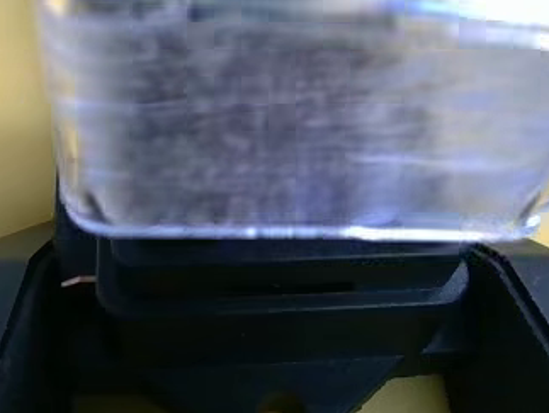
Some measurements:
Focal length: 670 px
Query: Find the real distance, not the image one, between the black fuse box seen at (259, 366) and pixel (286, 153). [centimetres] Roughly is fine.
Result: 3
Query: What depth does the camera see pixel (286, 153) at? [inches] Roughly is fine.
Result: 2
